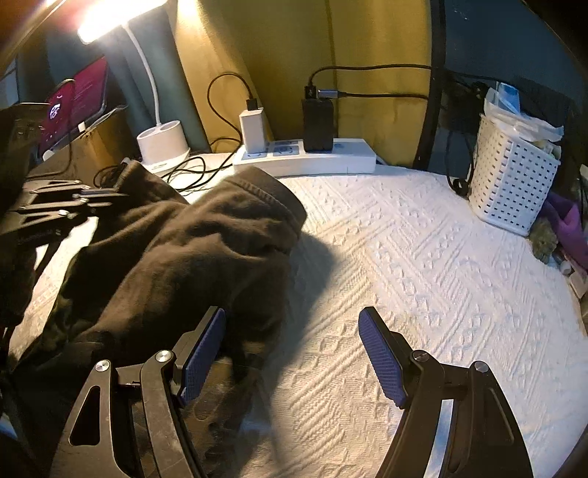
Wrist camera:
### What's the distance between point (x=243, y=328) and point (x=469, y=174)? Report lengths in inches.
Point (x=469, y=174) lies at a distance from point (x=243, y=328) of about 12.7 inches.

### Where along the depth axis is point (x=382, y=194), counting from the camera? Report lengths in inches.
From the lens, point (x=382, y=194) is about 9.4 inches away.

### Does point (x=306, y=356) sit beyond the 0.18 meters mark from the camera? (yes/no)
no

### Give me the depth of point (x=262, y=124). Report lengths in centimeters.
Measured from the camera, point (x=262, y=124) is 25.1 centimeters away.

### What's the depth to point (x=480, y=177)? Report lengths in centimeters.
Point (x=480, y=177) has a depth from the camera of 19.2 centimeters.

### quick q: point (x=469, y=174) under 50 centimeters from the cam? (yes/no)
yes

